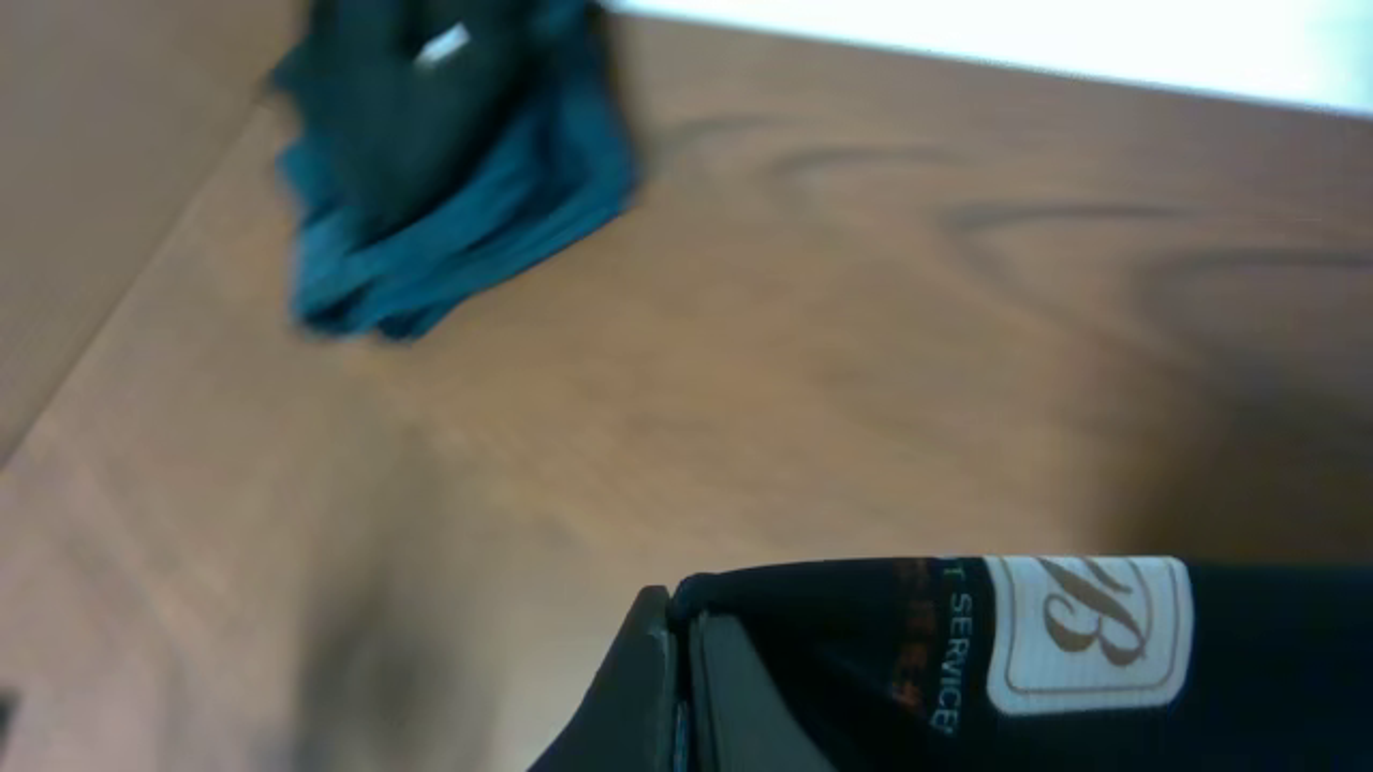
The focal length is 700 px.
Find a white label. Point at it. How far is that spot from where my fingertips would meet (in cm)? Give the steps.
Where the fingertips would meet: pixel (678, 638), depth ≈ 9.5 cm
White label: pixel (1095, 612), depth ≈ 9.1 cm
Ahead = object depth - fingertip depth = 9.1 - 9.5 = -0.4 cm
Right of the fingertips ≈ 5.5 cm
Down from the fingertips ≈ -0.5 cm
Straight-line distance = √(ahead² + right² + down²) = √((-0.4)² + 5.5² + (-0.5)²) = 5.5 cm
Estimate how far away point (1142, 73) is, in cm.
34.2
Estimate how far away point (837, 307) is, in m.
0.376
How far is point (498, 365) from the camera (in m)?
0.461
